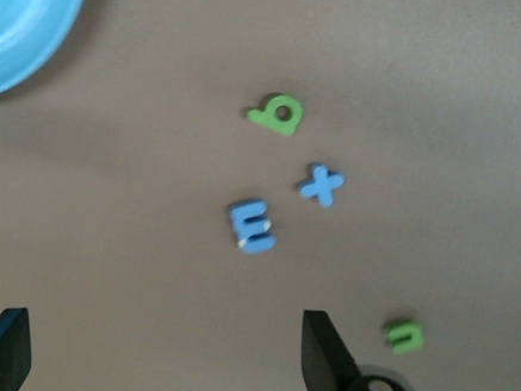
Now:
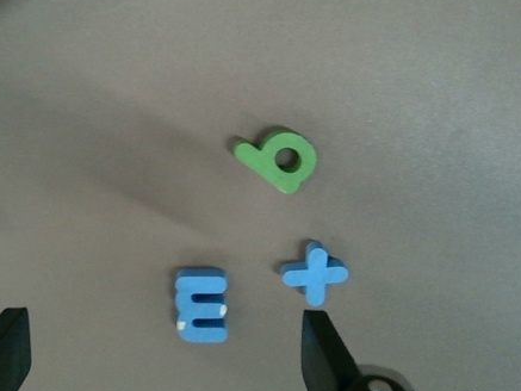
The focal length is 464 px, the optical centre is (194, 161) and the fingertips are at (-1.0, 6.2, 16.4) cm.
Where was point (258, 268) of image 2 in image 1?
[283, 191]
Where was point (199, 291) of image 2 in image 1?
[248, 216]
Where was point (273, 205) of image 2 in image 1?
[282, 146]
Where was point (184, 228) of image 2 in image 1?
[227, 177]
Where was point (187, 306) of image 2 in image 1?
[242, 229]
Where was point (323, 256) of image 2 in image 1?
[324, 171]
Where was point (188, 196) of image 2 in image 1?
[224, 154]
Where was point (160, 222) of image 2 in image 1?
[210, 177]
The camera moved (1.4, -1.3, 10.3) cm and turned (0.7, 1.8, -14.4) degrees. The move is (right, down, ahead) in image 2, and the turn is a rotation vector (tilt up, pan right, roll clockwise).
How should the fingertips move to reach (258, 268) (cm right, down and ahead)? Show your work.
In image 1: (283, 191)
Lens distortion: small
Corrected for the turn = (283, 191) rotated by (-0.7, -1.8, 14.4) degrees = (257, 216)
Disparity in y = 216 - 268 = -52 px
Pixels from centre = 216 - 161 = 55 px
Depth = (focal length × move down - pixels from centre × move ahead) / disparity = (464 × (-1.3) - 55 × 10.3) / (-52) = (-603.2 - 566.5) / (-52) = -1169.7 / (-52) = 22.5 cm
Right of the camera = (x - centre x) × depth / focal length = (258 - 194) × 22.5 / 464 = 3.1 cm
Down from the camera = (y - centre y) × depth / focal length = (268 - 161) × 22.5 / 464 = 5.2 cm
From the fingertips = (right, down, depth) - fingertips = (3.1, 5.2, 22.5) - (-1.0, 6.2, 16.4) = (4.1, -1.0, 6.1) cm
Would the fingertips close on that exact spot? no
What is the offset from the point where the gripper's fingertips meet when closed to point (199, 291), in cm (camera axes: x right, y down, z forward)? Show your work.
In image 1: (248, 216)
Lens distortion: small
Corrected for the turn = (248, 216) rotated by (-0.7, -1.8, 14.4) degrees = (217, 231)
Disparity in y = 231 - 291 = -60 px
Pixels from centre = 231 - 161 = 70 px
Depth = (focal length × move down - pixels from centre × move ahead) / disparity = (464 × (-1.3) - 70 × 10.3) / (-60) = (-603.2 - 721) / (-60) = -1324.2 / (-60) = 22.1 cm
Right of the camera = (x - centre x) × depth / focal length = (199 - 194) × 22.1 / 464 = 0.2 cm
Down from the camera = (y - centre y) × depth / focal length = (291 - 161) × 22.1 / 464 = 6.2 cm
From the fingertips = (right, down, depth) - fingertips = (0.2, 6.2, 22.1) - (-1.0, 6.2, 16.4) = (1.2, 0.0, 5.7) cm
Would the fingertips close on that exact spot? no
